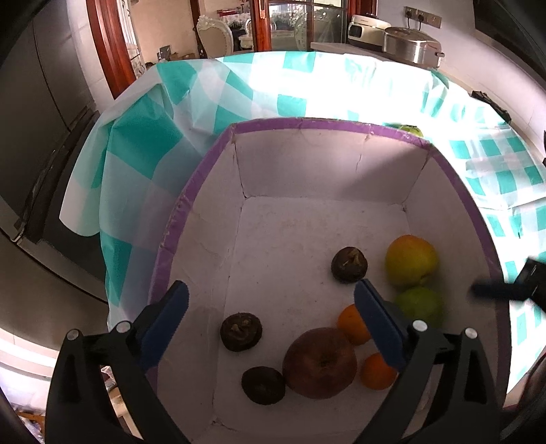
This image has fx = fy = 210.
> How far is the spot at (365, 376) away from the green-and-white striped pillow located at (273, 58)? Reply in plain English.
I can't spot any green-and-white striped pillow.
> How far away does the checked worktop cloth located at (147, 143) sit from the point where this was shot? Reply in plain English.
Around 0.141 m.
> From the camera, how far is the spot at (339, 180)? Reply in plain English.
Its depth is about 0.259 m.
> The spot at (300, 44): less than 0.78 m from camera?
No.
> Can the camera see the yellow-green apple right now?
Yes.
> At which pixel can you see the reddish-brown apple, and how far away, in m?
(318, 361), 0.130 m
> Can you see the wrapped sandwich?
No.
